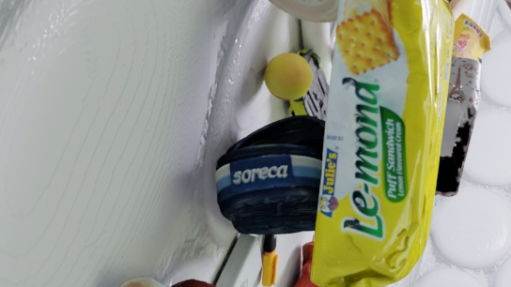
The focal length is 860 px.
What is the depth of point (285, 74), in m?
0.698
